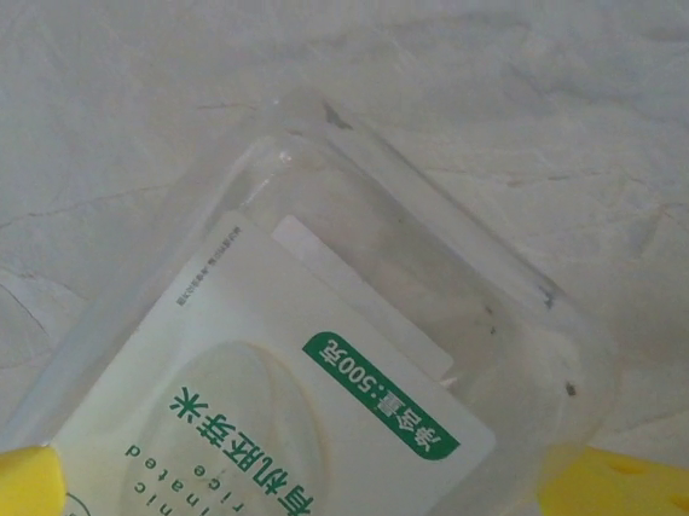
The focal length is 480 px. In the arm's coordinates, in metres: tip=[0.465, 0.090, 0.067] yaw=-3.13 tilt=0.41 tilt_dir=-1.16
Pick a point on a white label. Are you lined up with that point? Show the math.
White label: pixel (278, 423)
Going straight down, the gripper lands at: (299, 471)
Error right in the picture ≈ -0.004 m
Error up in the picture ≈ 0.010 m
Picture right, in the arm's axes = (cos(yaw), sin(yaw)) = (cos(-3.13), sin(-3.13)) = (-1.000, -0.012)
Picture up, in the arm's axes = (-sin(yaw), cos(yaw)) = (0.012, -1.000)
Move = error right × picture right + error up × picture up = -0.004 × (-1.000, -0.012) + 0.010 × (0.012, -1.000) = (0.004, -0.010) m
New position = tip + move = (0.465, 0.090) + (0.004, -0.010) = (0.469, 0.080) m
Distance to move = √(0.004² + (-0.010)²) = 0.011 m
Lined up (within 0.02 m)? 0.011 < 0.02, so yes
